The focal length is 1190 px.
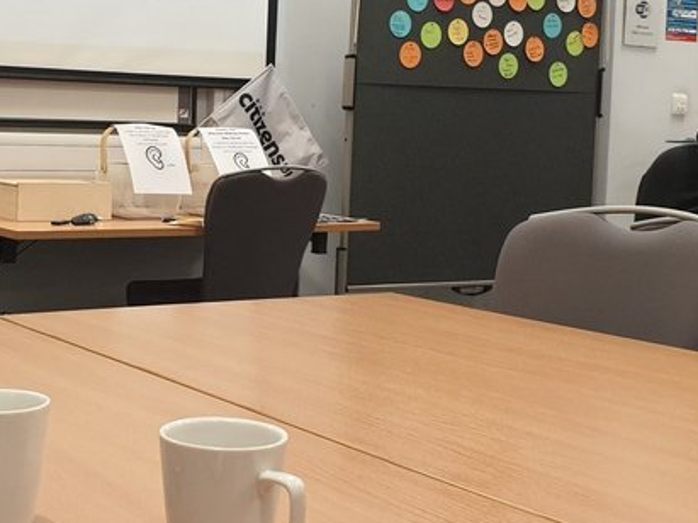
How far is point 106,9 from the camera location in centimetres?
400

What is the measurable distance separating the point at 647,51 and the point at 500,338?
12.7 ft

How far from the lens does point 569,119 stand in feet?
16.4

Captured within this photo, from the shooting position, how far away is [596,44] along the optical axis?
5053 millimetres

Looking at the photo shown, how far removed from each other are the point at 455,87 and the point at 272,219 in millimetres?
1472

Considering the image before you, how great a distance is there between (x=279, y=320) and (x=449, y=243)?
9.62ft

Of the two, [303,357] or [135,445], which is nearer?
[135,445]

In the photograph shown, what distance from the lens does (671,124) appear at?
17.7 ft

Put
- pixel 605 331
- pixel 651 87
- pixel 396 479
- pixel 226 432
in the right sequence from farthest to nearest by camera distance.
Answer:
pixel 651 87
pixel 605 331
pixel 396 479
pixel 226 432

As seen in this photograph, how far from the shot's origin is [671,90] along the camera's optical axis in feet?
17.6

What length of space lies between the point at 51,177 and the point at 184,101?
61cm

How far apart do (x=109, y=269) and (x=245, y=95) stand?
0.79 metres

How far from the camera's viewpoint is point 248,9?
14.3 feet

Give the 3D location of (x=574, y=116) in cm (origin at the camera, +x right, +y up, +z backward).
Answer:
(91, 60, -502)

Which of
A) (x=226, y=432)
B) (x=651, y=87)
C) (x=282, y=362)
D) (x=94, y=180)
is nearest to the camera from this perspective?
(x=226, y=432)

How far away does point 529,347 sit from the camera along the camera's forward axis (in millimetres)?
1641

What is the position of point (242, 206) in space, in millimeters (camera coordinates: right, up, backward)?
(-302, 156, -3344)

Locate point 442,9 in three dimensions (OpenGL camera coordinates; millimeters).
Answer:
(353, 968, -4607)

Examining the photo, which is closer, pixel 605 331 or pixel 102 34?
pixel 605 331

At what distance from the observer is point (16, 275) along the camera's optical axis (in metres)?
3.95

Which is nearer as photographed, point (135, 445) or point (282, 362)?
point (135, 445)

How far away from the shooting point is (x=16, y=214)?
346 centimetres

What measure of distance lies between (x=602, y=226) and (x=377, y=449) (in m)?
0.91
